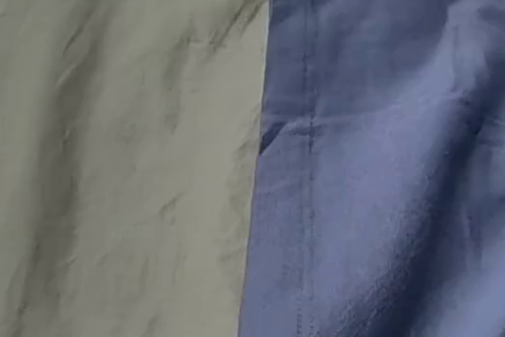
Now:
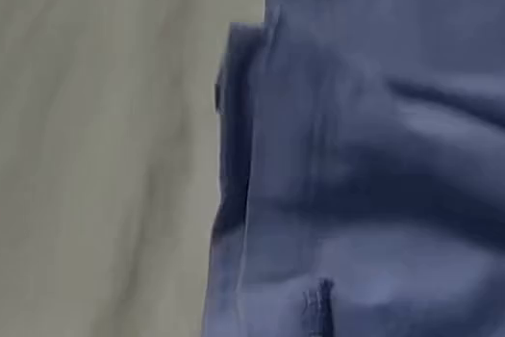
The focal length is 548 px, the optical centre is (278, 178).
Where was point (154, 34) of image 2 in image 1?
[64, 95]
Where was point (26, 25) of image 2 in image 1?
out of view
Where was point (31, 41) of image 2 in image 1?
out of view
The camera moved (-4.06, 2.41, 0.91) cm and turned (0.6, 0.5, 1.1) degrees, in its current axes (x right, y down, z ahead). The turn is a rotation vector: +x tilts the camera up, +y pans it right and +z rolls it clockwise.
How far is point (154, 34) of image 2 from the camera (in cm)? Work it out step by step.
Match in image 1: (64, 95)
Lens distortion: too large to triangulate
Depth ≈ 19.5 cm
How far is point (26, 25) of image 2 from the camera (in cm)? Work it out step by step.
Match in image 1: out of view, so can't triangulate
Depth ≈ 19.4 cm
